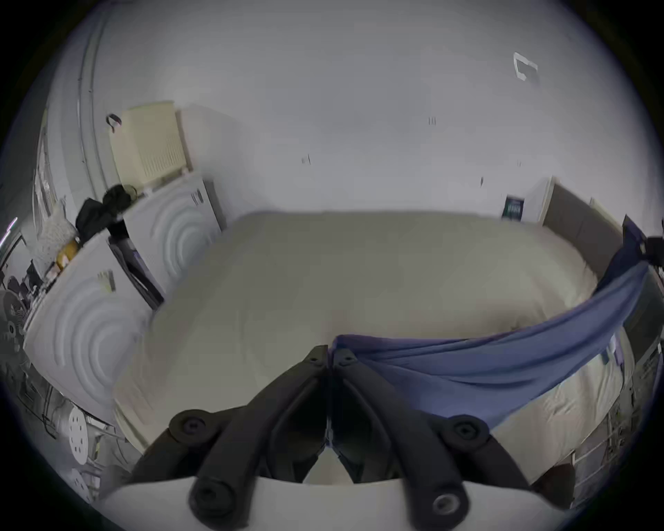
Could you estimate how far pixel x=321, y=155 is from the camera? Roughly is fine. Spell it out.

Eighty-nine centimetres

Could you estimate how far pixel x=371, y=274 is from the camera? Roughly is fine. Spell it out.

Fifty-eight centimetres

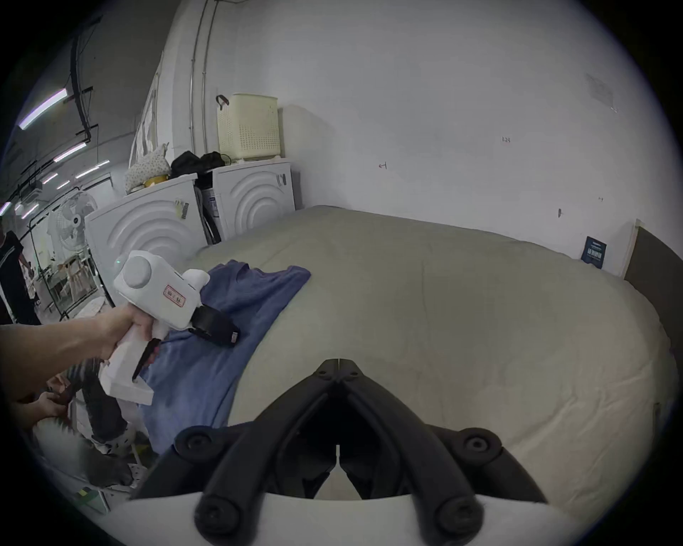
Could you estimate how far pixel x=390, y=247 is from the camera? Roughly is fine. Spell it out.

Sixty-one centimetres

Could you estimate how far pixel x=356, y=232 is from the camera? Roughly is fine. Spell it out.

Seventy-five centimetres

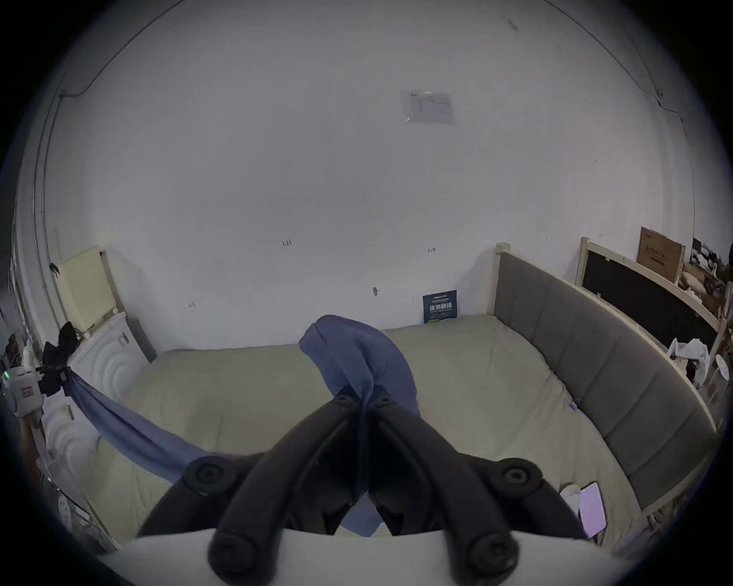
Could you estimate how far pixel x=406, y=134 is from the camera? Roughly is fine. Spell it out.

Seventy-one centimetres

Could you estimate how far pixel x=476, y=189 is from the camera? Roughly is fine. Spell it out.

Eighty-one centimetres

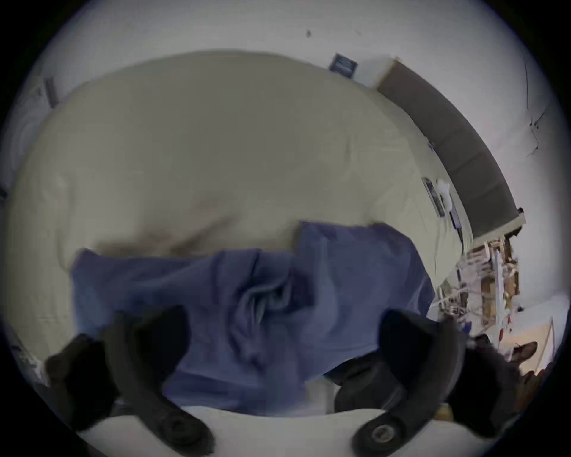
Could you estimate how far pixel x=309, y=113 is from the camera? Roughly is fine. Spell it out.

Thirty-one centimetres

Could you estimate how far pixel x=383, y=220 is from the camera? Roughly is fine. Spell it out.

Twenty-seven centimetres

